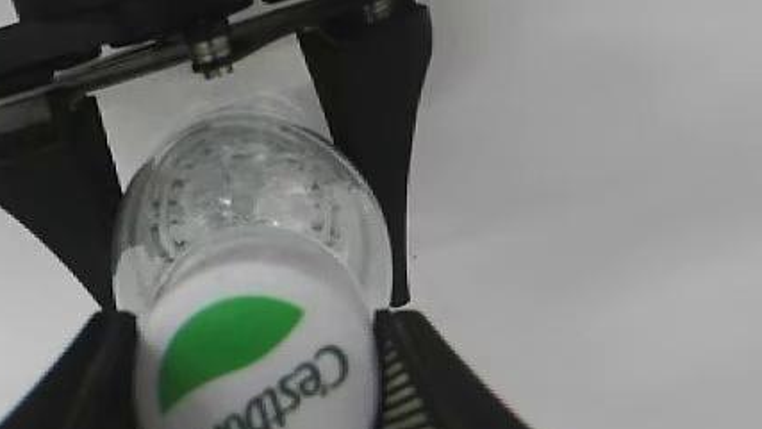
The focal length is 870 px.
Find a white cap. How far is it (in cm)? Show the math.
Position in the image: (256, 365)
Endpoints: (136, 372), (377, 372)
Size in the image = 377 - 136 = 241 px
Actual size ~ 2.9 cm
Distance from the camera = focal length * actual size / size in the image = 870 * 2.9 / 241 = 10.5 cm
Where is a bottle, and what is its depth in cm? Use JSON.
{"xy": [256, 263], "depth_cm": 10.2}
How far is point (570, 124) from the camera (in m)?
0.284
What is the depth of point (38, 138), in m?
0.184
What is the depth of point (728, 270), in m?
0.288
